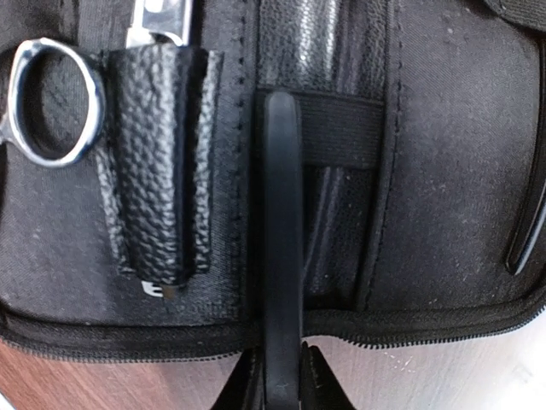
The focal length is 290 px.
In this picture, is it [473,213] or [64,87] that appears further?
[473,213]

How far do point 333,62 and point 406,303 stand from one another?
0.074 m

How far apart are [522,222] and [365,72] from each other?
0.233 feet

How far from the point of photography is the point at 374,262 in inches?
3.09

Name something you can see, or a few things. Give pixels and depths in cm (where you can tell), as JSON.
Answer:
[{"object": "elastic band", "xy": [341, 128]}, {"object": "black clip", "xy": [281, 256], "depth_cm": 7.0}, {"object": "open case", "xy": [444, 213], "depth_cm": 7.4}, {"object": "leather sleeve", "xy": [158, 170], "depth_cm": 5.6}]

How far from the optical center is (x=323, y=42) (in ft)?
0.197

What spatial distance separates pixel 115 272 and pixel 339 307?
2.57 inches

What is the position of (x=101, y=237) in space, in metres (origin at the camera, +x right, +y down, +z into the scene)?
(-0.043, 0.008, 0.061)

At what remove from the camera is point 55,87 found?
4.7 centimetres

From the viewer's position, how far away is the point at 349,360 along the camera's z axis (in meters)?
0.113

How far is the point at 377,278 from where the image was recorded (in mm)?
80

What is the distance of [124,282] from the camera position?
6.7cm

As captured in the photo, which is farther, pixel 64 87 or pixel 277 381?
pixel 277 381

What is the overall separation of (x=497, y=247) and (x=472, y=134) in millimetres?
40

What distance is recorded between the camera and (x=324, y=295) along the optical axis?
3.24 inches

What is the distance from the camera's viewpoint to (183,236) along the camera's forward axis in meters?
0.063

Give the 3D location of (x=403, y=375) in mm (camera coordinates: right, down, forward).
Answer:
(73, 98, 135)
